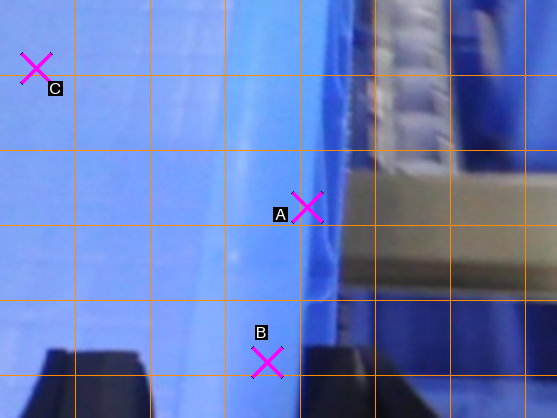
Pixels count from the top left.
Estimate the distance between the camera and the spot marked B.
108 millimetres
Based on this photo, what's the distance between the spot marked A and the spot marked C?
228 millimetres
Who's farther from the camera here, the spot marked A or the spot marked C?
The spot marked C
